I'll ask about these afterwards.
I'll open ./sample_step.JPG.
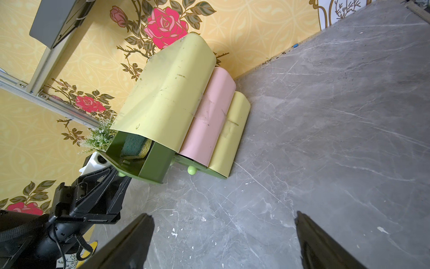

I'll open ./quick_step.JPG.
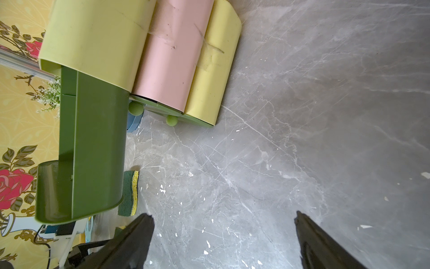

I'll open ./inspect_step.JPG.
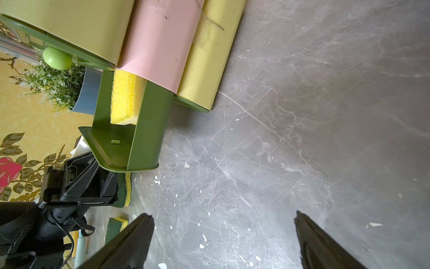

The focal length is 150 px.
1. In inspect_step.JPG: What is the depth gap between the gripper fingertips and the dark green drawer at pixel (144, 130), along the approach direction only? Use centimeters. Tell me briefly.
11 cm forward.
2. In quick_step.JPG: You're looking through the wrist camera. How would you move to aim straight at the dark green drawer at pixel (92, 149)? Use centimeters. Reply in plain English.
Needs 13 cm left and 1 cm up to point at the dark green drawer at pixel (92, 149).
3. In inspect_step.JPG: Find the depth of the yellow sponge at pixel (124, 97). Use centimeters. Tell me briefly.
I'd estimate 22 cm.
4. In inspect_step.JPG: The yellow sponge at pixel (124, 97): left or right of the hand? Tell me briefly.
Left!
